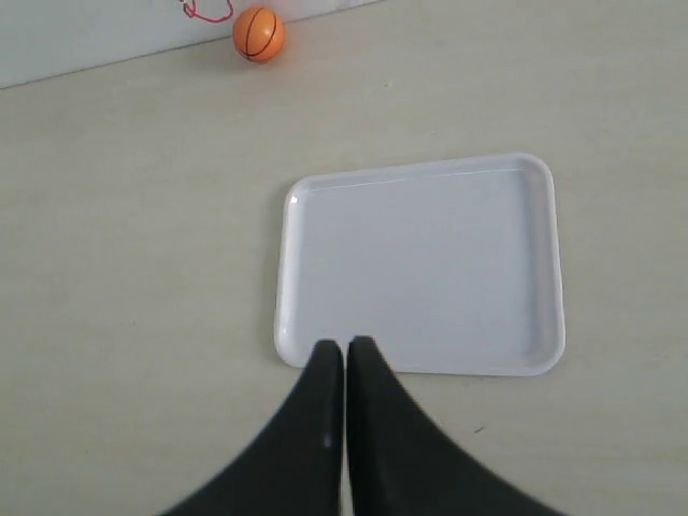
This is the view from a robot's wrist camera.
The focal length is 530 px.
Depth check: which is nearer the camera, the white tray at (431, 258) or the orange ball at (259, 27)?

The white tray

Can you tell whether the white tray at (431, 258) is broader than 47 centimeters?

No

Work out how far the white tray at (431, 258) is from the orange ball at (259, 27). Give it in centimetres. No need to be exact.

33 centimeters

